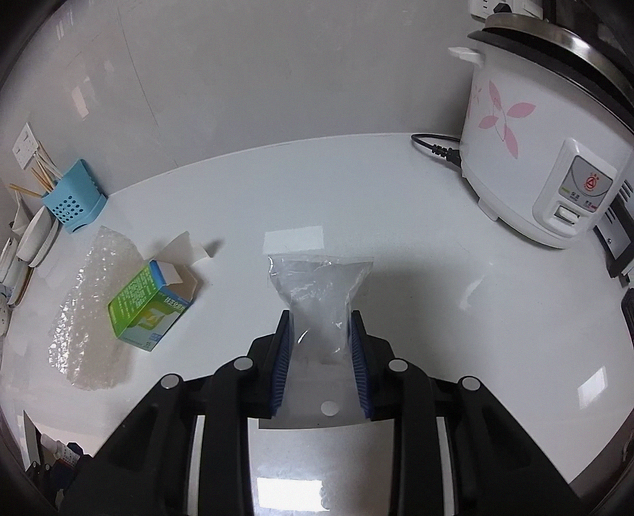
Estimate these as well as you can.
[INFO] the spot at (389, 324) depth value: 18.9 cm
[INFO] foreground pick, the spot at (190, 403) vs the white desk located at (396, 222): The spot at (190, 403)
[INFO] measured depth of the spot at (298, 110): 32.4 cm
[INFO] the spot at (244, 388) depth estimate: 7.0 cm
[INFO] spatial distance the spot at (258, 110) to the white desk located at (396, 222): 27.0 cm
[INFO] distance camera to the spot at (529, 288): 18.6 cm
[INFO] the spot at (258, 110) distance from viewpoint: 31.7 cm
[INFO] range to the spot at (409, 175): 29.5 cm
